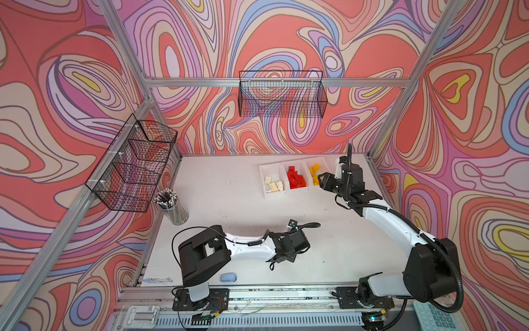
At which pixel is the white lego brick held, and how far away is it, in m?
(274, 187), 1.064 m
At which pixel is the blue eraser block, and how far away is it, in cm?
(224, 277), 78.3 cm
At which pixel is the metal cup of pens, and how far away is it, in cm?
(166, 200), 85.2 cm
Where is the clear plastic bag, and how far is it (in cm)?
(166, 280), 78.3 cm
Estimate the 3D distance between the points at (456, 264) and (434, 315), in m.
0.438
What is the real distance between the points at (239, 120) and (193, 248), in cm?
79.2
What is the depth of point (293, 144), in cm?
124.8
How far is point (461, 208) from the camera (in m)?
0.692
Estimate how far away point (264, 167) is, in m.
1.102
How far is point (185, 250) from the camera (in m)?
0.484
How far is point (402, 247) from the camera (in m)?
0.488
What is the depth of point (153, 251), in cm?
87.1
